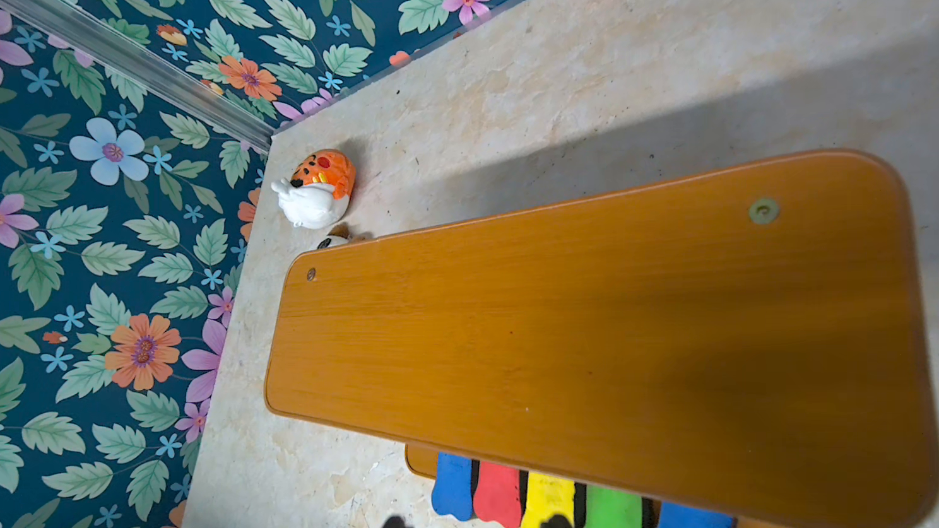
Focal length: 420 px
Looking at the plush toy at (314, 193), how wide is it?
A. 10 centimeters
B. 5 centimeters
A. 10 centimeters
